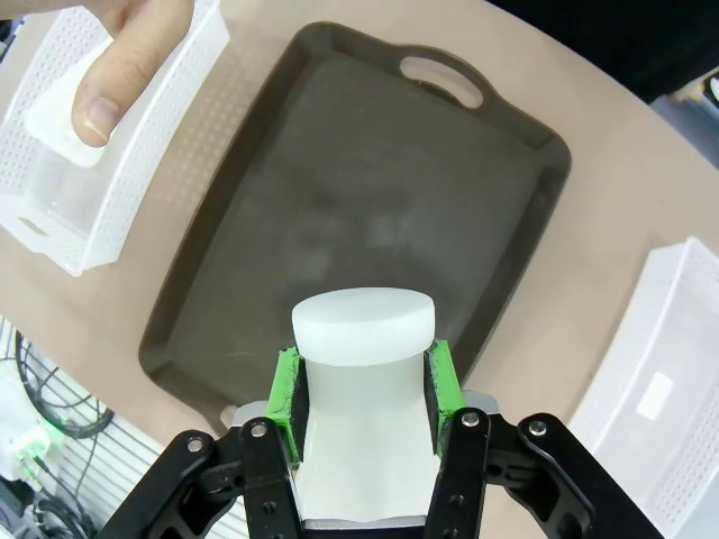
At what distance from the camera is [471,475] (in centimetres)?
8.4

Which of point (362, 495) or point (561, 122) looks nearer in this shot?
point (362, 495)

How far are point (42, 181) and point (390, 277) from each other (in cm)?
42.8

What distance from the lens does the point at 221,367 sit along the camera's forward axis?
37.7 centimetres

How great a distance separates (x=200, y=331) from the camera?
37.6 cm

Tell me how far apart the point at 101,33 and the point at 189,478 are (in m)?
0.52

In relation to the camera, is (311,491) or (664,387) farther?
(664,387)

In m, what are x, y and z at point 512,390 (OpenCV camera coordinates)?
(0.150, 0.111, 0.371)

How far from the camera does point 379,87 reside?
14.01 inches

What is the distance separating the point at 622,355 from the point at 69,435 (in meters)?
0.80

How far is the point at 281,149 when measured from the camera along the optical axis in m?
0.36

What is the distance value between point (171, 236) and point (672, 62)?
573mm

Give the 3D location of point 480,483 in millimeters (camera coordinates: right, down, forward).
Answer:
(27, 47, 81)

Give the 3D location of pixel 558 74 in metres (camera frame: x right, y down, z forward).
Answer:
(0.207, -0.212, 0.352)

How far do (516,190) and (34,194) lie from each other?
1.791 feet

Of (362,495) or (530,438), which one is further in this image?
(362,495)

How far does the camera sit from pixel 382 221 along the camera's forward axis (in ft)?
1.19

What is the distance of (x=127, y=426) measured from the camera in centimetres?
53.6

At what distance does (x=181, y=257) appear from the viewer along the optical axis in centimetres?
35.0

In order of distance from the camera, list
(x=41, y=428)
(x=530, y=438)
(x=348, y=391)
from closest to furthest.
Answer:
(x=530, y=438)
(x=348, y=391)
(x=41, y=428)

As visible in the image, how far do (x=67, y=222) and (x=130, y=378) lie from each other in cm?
19.1

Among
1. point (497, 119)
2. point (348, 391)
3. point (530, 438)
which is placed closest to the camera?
point (530, 438)

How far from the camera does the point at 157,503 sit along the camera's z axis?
0.08 m
